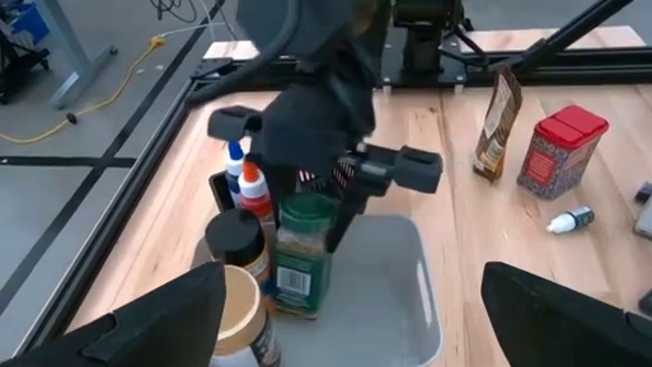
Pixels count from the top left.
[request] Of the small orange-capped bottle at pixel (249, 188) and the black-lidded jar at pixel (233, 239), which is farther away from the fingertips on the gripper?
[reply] The small orange-capped bottle
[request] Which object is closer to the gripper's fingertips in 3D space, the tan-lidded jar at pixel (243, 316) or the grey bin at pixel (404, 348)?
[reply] The tan-lidded jar
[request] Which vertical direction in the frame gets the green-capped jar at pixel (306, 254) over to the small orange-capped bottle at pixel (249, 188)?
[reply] Up
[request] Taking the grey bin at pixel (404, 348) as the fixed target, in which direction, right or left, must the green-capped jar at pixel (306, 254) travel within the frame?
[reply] Right
